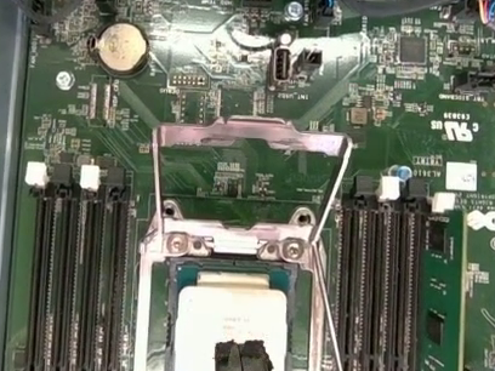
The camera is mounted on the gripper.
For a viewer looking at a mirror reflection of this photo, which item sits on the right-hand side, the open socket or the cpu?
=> the open socket
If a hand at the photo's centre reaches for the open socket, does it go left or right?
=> left
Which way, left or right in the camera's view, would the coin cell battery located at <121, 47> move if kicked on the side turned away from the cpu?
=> right
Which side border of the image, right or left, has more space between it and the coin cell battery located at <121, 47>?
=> right
